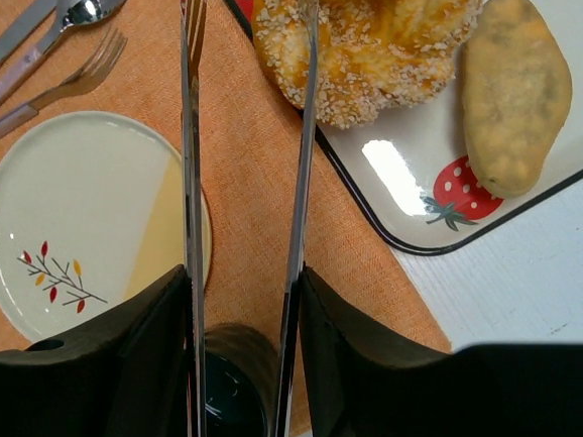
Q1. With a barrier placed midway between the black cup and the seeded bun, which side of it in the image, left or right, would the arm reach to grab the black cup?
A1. left

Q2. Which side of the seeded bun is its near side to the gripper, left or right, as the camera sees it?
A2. left

